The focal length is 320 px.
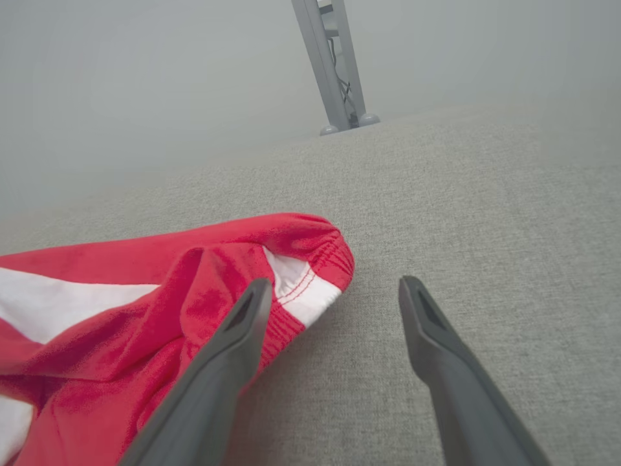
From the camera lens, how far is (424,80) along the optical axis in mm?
559

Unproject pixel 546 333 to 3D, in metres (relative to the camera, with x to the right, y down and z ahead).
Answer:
(0.099, 0.042, 0.123)

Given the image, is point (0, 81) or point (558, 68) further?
point (0, 81)

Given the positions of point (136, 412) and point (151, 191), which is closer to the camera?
point (136, 412)

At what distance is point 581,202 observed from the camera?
166mm

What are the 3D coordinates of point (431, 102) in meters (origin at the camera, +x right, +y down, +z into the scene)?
(0.220, -0.236, 0.583)

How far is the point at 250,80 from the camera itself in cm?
58.7

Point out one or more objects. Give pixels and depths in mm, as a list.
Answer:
- garment [112,310]: 125 mm

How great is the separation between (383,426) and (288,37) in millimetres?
573

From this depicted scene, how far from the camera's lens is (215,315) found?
0.108 m

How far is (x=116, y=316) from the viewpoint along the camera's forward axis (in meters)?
0.123

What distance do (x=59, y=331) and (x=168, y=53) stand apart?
572 mm

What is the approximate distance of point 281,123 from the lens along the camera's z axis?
0.635 metres

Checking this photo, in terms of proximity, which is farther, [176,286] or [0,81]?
[0,81]

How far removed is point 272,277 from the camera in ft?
0.415

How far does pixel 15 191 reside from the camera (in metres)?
0.820

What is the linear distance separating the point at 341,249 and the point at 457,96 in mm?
556

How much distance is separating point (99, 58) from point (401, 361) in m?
0.704
